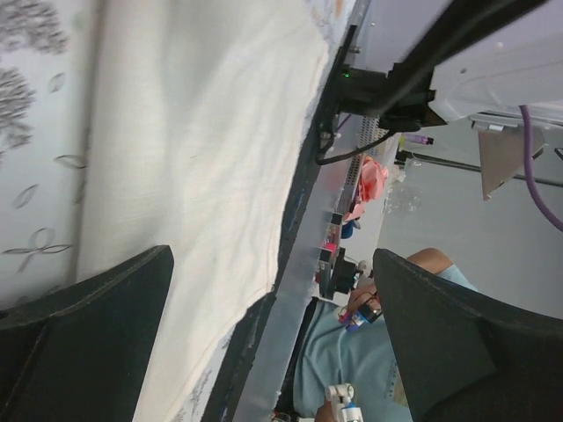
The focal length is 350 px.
A string stretched from the spot at (304, 409) to the spot at (486, 394) would measure 42.5 in.
Between the spot at (184, 141) and the spot at (486, 394), the one closer to the camera is the spot at (486, 394).
The spot at (483, 221) has a depth from the camera of 106.4 in.
Out of the spot at (291, 122) and the spot at (179, 266), the one further from the camera is the spot at (291, 122).
The spot at (137, 224) lies at roughly 5.5 in from the camera.
